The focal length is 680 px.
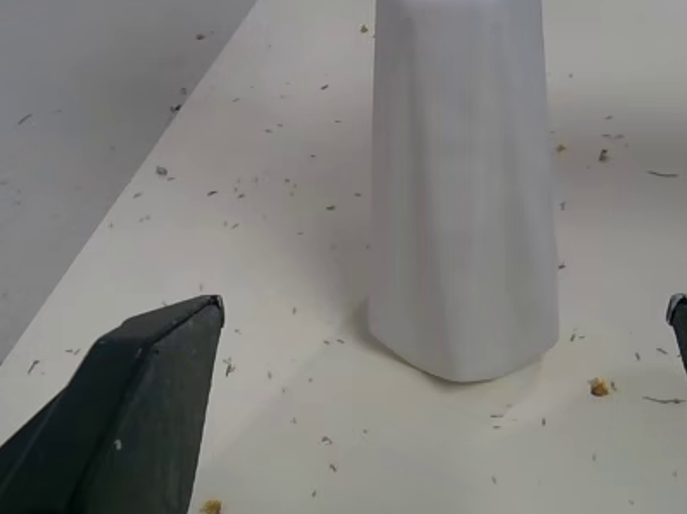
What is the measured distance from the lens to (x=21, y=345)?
12.06 inches

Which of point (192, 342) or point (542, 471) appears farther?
point (542, 471)

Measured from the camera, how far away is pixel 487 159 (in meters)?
0.194

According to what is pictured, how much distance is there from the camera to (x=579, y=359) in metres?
0.251

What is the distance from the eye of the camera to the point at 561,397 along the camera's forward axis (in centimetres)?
24.1

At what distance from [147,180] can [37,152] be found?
0.092 metres

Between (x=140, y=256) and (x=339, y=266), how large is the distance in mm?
102

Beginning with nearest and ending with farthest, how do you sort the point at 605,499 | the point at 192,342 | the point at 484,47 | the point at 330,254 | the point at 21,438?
1. the point at 21,438
2. the point at 192,342
3. the point at 484,47
4. the point at 605,499
5. the point at 330,254

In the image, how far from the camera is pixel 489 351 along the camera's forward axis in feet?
0.776

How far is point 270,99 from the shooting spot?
43.3cm

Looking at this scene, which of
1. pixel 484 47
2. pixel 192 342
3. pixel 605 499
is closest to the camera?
pixel 192 342

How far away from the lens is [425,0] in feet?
0.562

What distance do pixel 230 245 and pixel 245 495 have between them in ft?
0.436

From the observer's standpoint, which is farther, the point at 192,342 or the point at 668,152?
the point at 668,152

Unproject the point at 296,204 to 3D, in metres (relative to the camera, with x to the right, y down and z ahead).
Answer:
(-0.024, -0.027, 0.349)

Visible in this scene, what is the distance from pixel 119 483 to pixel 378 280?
0.175m

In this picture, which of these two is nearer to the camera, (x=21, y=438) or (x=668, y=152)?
(x=21, y=438)

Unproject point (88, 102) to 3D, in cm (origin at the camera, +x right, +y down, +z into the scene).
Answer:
(-17.0, -10.4, 46.6)

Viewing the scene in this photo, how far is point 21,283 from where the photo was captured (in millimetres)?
338

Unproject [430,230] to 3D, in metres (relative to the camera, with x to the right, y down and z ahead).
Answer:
(0.027, -0.008, 0.208)

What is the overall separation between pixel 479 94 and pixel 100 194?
0.264 metres

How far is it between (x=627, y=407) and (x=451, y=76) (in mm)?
135

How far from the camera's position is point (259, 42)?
0.496m
